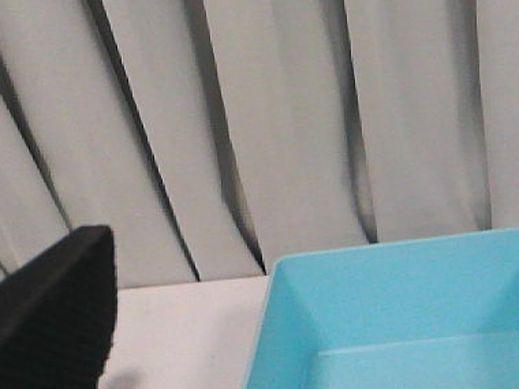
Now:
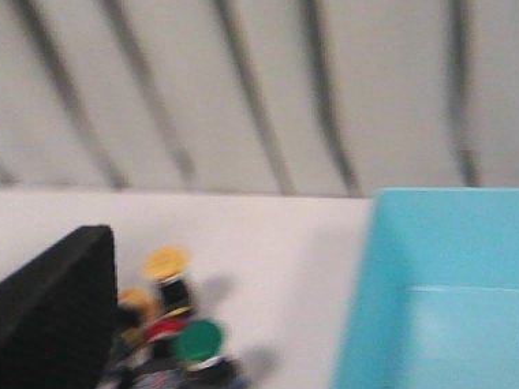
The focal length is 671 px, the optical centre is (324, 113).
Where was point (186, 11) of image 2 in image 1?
[78, 104]
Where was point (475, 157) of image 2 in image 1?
[374, 220]
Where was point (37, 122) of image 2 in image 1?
out of view
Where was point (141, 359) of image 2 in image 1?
out of view
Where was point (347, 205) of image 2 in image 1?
[253, 283]
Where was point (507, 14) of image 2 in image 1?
[380, 81]
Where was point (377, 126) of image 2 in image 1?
[276, 199]
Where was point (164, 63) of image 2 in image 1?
[59, 158]
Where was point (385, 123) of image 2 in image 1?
[283, 195]
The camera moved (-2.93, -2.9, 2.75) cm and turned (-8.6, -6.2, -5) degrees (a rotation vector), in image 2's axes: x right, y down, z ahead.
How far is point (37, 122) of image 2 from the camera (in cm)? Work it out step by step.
Match in image 1: out of view, so can't triangulate
Depth by eye: about 77.7 cm
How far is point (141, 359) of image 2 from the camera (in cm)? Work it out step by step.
Match in image 1: out of view, so can't triangulate
Depth by eye: about 55.7 cm
